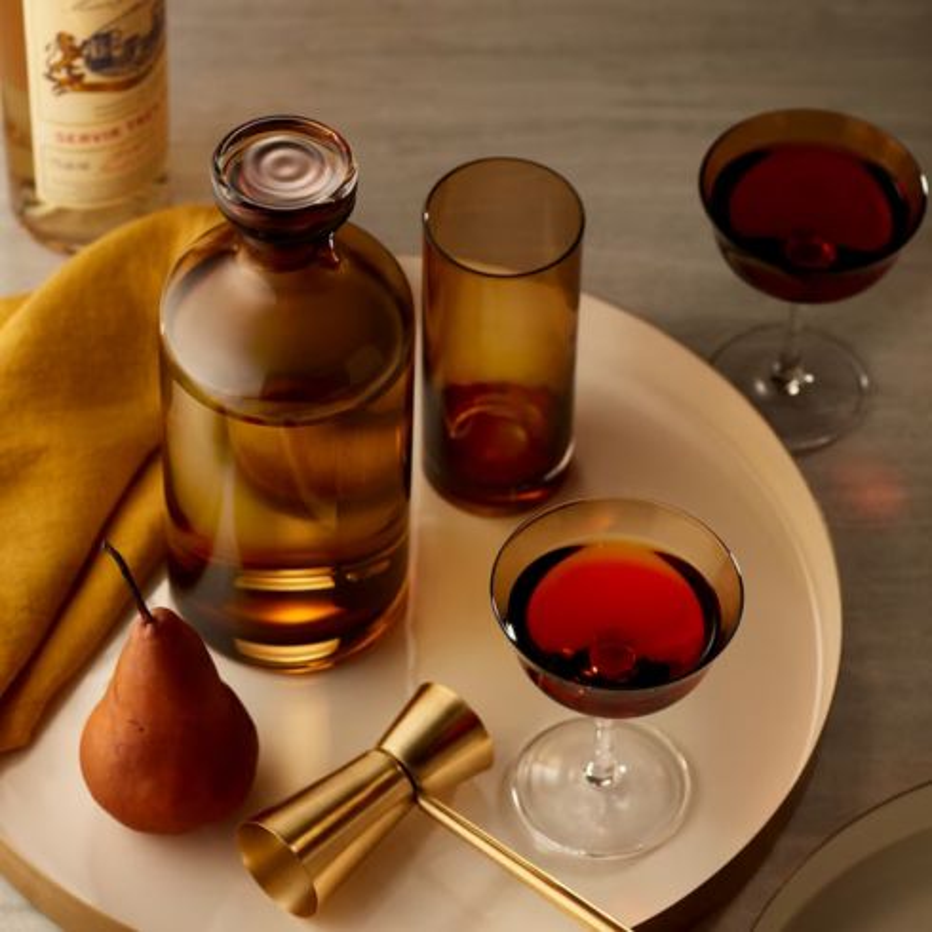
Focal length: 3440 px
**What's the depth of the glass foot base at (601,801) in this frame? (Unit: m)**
1.341 m

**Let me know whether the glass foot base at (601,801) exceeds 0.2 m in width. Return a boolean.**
false

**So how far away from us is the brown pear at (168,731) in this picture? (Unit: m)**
1.272 m

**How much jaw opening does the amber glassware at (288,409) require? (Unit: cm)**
9.2 cm

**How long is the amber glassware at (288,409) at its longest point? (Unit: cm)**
20.8 cm

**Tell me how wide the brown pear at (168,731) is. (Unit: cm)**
6.4 cm

